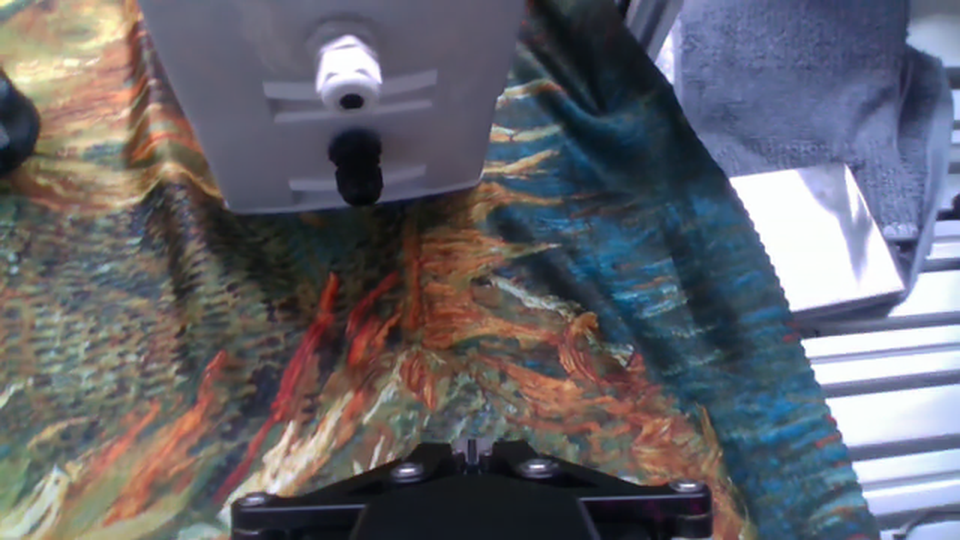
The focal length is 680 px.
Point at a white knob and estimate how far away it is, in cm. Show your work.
Location: (348, 74)
Opposite edges: (348, 35), (348, 111)
Size in the image = 111 − 35 = 76 px
Physical size ≈ 3.2 cm
Distance = focal length × physical size / size in the image = 680 × 3.2 / 76 = 28.6 cm
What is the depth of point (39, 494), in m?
0.35
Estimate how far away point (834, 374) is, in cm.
43.8
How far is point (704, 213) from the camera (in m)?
0.45
